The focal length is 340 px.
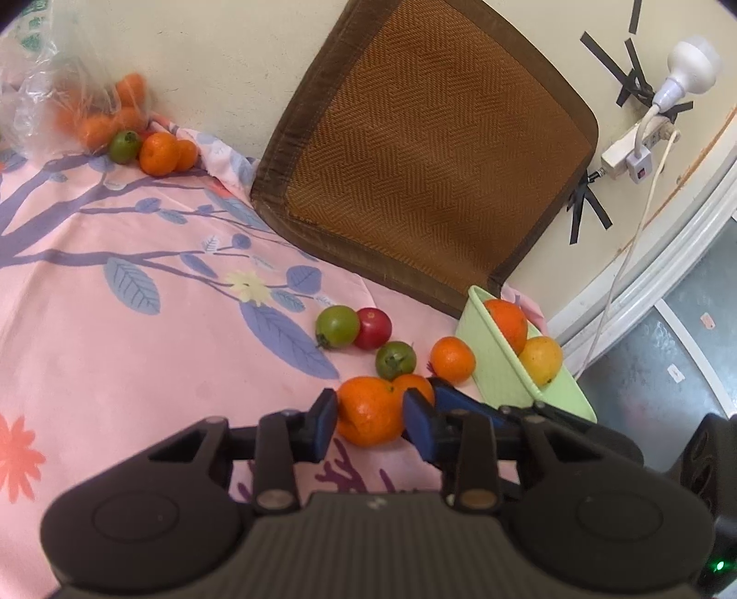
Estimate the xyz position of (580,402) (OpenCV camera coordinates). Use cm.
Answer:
(24.6, 10.5, 35.2)

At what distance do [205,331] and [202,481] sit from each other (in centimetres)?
11.6

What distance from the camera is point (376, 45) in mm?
250

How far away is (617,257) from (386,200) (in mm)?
530

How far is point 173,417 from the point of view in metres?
0.12

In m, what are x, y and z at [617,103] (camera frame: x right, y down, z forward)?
(0.350, -0.308, 0.333)

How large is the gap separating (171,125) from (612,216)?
0.68 meters

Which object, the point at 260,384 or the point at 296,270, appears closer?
the point at 260,384

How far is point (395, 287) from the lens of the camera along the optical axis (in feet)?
1.19

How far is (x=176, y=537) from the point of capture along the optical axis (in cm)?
4.4

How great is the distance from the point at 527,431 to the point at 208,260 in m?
0.20

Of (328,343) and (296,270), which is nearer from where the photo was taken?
(328,343)

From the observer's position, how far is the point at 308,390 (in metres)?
0.18

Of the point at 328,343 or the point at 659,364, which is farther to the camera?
the point at 659,364

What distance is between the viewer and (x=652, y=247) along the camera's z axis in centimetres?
51.5

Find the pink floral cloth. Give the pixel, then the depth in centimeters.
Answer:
(115, 369), 11.2 centimeters

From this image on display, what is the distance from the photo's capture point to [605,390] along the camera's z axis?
1.819 feet

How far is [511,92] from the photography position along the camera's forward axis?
0.30m
